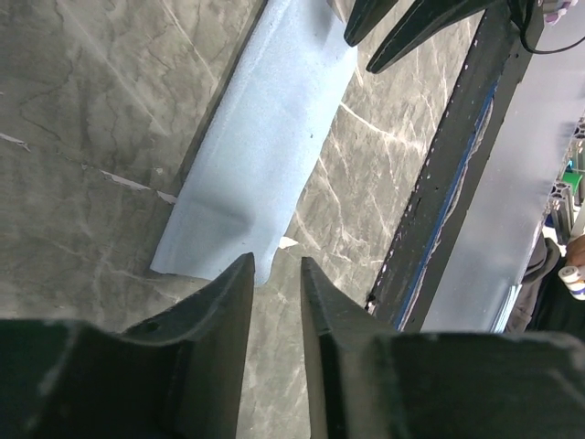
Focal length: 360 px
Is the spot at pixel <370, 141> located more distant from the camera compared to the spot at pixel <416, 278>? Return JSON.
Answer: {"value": false}
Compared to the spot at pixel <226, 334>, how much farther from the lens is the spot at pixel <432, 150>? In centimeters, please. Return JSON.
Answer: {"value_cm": 19.0}
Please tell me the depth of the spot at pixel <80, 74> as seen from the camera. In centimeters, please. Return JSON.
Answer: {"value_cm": 10.9}
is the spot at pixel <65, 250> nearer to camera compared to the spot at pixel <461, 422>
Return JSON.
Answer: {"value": false}
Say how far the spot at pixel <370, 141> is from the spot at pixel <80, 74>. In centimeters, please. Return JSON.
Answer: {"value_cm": 16.0}
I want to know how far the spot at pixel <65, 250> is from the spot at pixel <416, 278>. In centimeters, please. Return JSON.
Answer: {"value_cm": 28.0}
